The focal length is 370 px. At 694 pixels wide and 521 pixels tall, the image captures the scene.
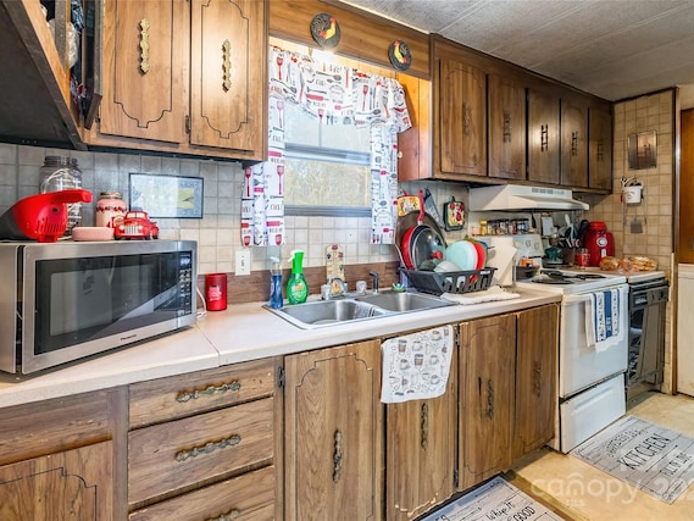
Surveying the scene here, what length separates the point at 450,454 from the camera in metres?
1.65

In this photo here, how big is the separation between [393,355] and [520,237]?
1780mm

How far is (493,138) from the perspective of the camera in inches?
90.1

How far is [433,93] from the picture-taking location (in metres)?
2.01

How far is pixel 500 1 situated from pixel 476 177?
34.2 inches

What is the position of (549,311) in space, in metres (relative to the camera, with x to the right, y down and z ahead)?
(1.11, 0.28, 2.02)

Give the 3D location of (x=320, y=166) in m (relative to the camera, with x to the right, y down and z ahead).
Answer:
(-0.15, -0.52, 2.08)

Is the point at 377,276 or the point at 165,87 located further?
the point at 377,276

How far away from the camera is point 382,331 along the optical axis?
4.69ft

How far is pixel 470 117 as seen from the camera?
2.17 m

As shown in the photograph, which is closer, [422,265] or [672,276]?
[422,265]

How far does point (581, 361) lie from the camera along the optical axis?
218 cm

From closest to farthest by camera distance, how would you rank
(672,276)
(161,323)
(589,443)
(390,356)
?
(161,323), (390,356), (589,443), (672,276)

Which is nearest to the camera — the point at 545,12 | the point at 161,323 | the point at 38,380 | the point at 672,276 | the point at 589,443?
the point at 38,380

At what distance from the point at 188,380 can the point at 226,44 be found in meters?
1.22

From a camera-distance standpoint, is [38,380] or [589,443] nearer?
[38,380]

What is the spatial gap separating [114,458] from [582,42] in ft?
9.45

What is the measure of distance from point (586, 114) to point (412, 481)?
2.95 meters

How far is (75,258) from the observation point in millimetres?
976

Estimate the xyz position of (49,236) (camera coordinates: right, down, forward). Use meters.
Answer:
(-0.78, -0.06, 1.00)

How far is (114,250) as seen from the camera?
1076 mm

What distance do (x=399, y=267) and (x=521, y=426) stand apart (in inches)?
41.7

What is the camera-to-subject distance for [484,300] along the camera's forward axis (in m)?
1.81
